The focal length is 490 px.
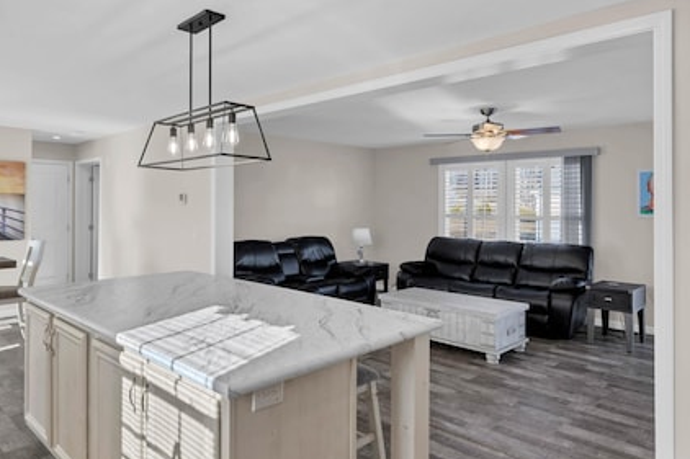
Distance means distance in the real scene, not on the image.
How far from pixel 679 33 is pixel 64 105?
481 cm

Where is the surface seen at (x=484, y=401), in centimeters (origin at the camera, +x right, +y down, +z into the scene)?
(99, 124, 379)

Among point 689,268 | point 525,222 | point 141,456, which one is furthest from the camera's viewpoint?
point 525,222

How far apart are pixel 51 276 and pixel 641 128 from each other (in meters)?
8.51

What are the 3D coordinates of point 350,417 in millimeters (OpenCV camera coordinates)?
(9, 690, 1862)

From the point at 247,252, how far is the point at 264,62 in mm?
3263

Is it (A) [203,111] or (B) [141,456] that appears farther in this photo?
(A) [203,111]

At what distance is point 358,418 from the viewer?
3331 millimetres

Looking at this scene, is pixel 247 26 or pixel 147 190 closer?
pixel 247 26

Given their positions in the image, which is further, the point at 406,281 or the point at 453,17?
the point at 406,281

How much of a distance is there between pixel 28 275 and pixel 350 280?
3837mm

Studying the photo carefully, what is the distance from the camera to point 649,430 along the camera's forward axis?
3435 millimetres

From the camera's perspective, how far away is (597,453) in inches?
121

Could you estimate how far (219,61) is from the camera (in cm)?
324

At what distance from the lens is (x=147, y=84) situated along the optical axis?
3.83 metres

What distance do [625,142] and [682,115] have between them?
4391mm

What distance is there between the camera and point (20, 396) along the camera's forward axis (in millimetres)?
3357

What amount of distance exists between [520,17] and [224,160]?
3250 millimetres

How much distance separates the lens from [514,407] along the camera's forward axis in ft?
12.1

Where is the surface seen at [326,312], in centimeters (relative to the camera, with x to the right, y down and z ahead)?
(-10, 38, 230)

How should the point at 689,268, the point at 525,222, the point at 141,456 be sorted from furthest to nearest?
1. the point at 525,222
2. the point at 689,268
3. the point at 141,456

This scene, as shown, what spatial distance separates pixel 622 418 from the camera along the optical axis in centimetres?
361

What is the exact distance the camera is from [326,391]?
175cm
